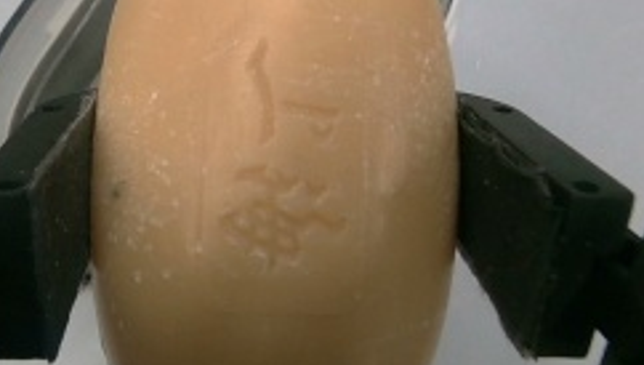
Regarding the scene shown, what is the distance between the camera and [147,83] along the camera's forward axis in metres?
0.08

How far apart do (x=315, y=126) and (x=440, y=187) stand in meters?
0.02

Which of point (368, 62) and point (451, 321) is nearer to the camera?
point (368, 62)

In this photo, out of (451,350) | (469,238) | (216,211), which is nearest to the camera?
(216,211)

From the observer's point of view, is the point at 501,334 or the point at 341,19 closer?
the point at 341,19

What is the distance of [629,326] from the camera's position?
76mm

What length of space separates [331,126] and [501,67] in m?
0.13

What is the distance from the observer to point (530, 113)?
19.5cm

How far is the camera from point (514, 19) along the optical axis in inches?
7.77

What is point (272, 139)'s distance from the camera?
7.6cm

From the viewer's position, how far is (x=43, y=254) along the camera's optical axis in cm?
7.0

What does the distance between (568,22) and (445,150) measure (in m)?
0.14

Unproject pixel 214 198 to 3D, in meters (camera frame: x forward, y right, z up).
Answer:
(0.074, -0.014, -0.002)

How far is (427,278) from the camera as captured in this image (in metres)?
0.09

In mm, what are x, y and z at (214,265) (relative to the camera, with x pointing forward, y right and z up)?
(74, -14, -11)

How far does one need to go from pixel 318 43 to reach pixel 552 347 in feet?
0.17

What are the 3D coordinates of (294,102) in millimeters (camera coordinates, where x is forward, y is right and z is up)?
(77, -4, 11)

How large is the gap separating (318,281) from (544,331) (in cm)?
3.1

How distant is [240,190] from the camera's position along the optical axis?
0.07m

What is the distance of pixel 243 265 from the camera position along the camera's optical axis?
0.07m

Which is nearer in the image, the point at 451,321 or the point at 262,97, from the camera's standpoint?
the point at 262,97

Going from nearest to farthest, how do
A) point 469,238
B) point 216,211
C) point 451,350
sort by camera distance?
point 216,211 → point 469,238 → point 451,350
